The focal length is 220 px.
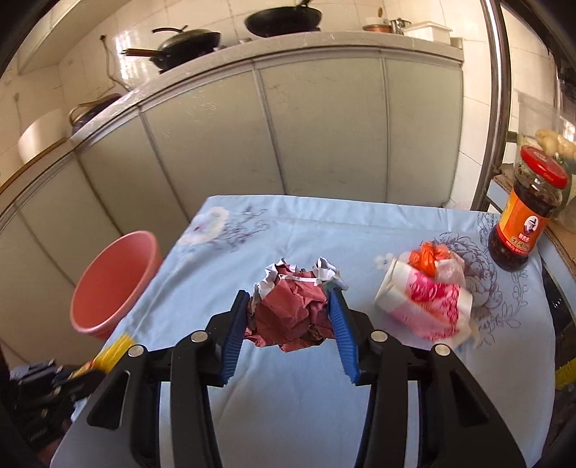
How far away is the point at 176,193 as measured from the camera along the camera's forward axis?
0.732 m

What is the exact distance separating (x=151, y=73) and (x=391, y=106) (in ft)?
4.067

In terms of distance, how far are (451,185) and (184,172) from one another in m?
1.126

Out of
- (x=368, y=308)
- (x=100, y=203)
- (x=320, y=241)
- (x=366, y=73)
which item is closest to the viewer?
(x=368, y=308)

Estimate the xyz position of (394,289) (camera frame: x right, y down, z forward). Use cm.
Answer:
(7.8, 3.9, 14.9)

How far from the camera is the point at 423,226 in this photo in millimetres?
232

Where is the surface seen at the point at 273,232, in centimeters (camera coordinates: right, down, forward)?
(-1.9, -0.7, 28.3)

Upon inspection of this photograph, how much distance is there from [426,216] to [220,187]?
668 mm

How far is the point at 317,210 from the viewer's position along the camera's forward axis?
11.43 inches

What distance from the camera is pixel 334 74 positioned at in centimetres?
51.9

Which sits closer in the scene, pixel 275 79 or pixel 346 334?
pixel 346 334

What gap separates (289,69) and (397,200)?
0.661m

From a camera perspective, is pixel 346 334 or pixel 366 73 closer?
pixel 346 334

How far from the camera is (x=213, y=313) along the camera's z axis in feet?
0.701

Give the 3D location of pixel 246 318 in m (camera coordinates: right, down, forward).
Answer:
(-0.022, 0.042, 0.109)

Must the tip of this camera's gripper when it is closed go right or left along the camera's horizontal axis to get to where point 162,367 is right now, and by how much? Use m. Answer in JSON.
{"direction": "left", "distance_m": 0.047}

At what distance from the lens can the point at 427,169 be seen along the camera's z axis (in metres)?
0.751

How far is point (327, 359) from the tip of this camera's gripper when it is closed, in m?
0.079

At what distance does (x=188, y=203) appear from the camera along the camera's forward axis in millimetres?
769

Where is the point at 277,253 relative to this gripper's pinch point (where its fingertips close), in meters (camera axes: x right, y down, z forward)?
(-0.015, -0.018, 0.129)

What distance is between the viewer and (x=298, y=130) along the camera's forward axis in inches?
25.13

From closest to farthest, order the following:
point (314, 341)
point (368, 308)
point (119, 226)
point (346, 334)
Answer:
point (346, 334) < point (314, 341) < point (368, 308) < point (119, 226)

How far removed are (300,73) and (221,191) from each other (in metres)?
0.476

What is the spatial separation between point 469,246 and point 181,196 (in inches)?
32.91

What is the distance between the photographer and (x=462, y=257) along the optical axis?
19.4 centimetres

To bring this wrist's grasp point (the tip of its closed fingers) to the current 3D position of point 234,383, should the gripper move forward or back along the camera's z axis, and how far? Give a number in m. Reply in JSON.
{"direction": "forward", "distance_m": 0.027}

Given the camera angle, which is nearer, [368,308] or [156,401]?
[156,401]
